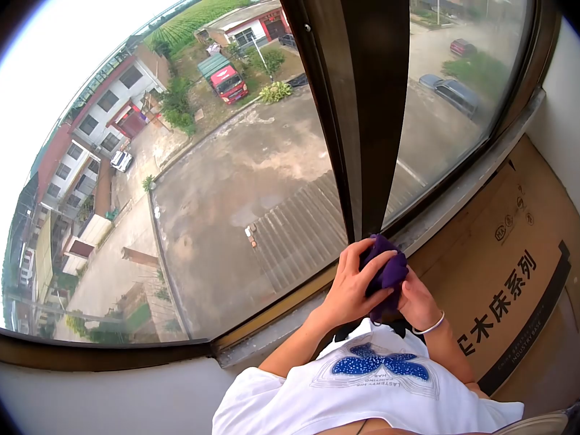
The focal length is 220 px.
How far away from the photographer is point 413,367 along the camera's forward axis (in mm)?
233

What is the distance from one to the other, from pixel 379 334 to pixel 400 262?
0.207 metres

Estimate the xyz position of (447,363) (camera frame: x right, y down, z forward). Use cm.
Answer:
(28.0, 25.8, 26.0)

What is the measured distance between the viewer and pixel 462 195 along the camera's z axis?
74.5 cm

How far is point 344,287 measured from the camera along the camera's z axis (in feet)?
1.094

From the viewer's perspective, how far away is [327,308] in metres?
0.337

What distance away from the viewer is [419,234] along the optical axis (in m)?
0.744

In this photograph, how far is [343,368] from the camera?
262 mm

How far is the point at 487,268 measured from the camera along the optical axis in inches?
42.95

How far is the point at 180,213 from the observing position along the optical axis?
7206mm

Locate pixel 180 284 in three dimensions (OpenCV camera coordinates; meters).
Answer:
(-3.573, 2.122, 6.420)

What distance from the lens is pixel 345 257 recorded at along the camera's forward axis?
350 mm

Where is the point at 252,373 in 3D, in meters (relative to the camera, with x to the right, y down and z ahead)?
(-0.071, 0.279, 0.328)
